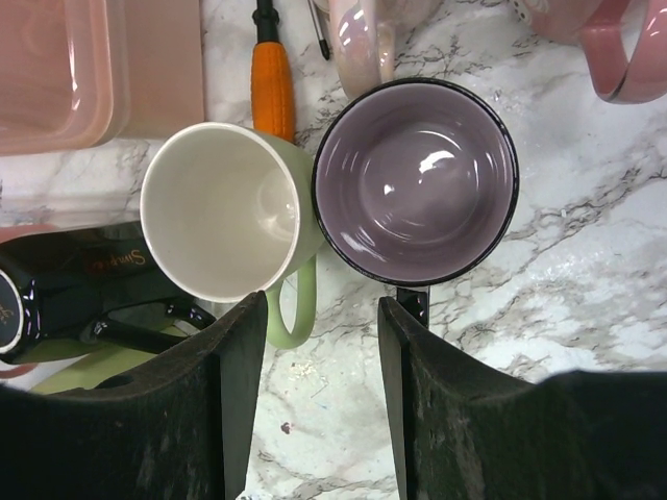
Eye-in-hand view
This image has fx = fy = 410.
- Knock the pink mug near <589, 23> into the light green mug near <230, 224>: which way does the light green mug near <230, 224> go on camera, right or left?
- left
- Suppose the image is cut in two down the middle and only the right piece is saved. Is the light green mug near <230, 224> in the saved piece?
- no
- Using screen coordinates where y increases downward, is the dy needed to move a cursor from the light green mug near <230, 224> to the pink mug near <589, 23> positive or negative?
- negative
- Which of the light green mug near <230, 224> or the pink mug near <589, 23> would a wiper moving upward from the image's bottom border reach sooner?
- the light green mug
